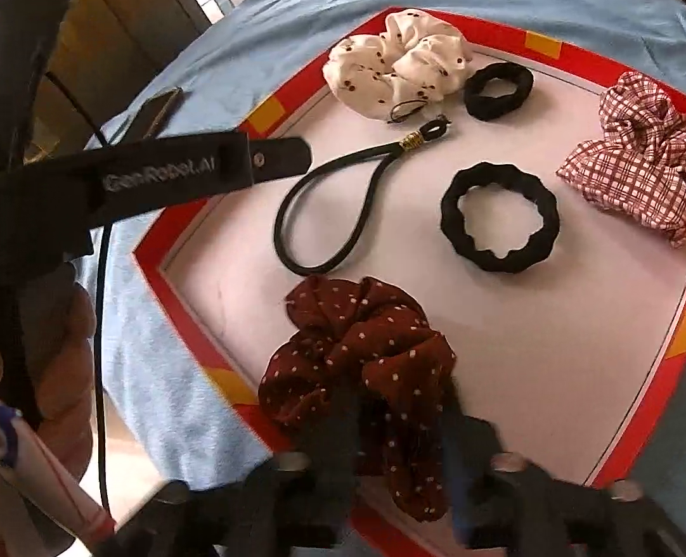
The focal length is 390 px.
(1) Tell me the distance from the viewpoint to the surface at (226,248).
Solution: ~8.8 in.
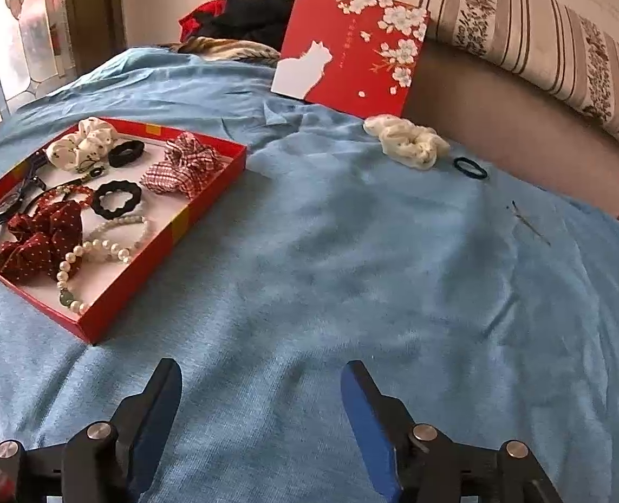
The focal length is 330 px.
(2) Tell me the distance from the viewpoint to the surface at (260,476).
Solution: ~6.2 in.
